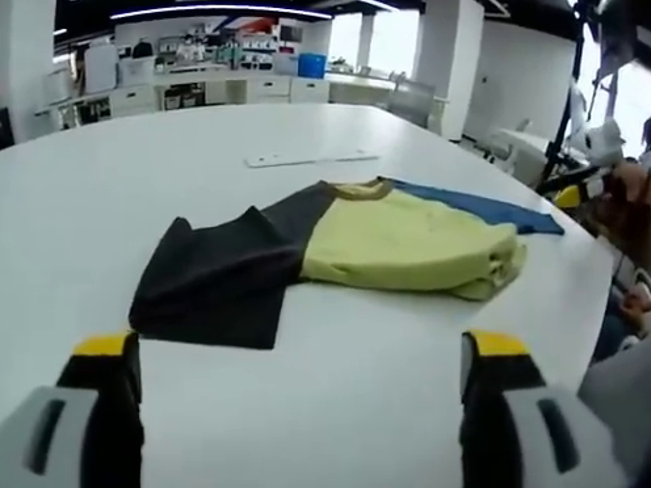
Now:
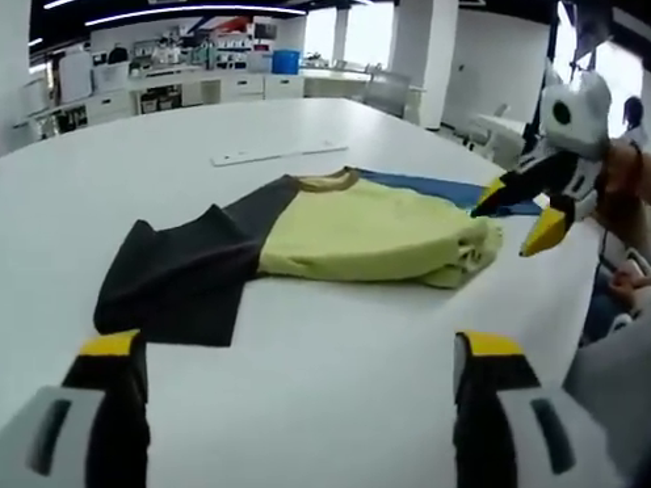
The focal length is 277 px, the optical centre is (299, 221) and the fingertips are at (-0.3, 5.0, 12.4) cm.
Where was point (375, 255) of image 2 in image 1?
[411, 265]
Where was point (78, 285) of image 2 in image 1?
[107, 281]
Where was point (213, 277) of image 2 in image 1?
[256, 280]
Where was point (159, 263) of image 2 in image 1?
[200, 262]
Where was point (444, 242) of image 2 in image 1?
[477, 256]
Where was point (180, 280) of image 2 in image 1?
[222, 280]
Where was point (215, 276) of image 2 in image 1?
[259, 278]
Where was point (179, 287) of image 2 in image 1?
[220, 288]
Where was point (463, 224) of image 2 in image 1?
[494, 240]
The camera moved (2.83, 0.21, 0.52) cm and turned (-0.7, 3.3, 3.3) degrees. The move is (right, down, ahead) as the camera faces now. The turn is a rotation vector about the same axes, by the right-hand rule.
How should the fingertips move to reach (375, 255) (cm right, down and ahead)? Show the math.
Match in image 1: (411, 265)
Lens distortion: too large to triangulate
Depth by eye ≈ 26.2 cm
Right of the camera ≈ 7.5 cm
Down from the camera ≈ 3.3 cm
From the fingertips = (right, down, depth) − fingertips = (7.5, 3.3, 26.2) − (-0.3, 5.0, 12.4) = (7.8, -1.7, 13.8) cm
Is that point where the fingertips would close? no
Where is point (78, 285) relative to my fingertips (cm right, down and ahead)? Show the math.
Match in image 1: (107, 281)
Lens distortion: too large to triangulate
Depth by eye ≈ 22.5 cm
Right of the camera ≈ -24.2 cm
Down from the camera ≈ 7.0 cm
From the fingertips = (right, down, depth) − fingertips = (-24.2, 7.0, 22.5) − (-0.3, 5.0, 12.4) = (-23.9, 2.0, 10.1) cm
Is that point where the fingertips would close? no
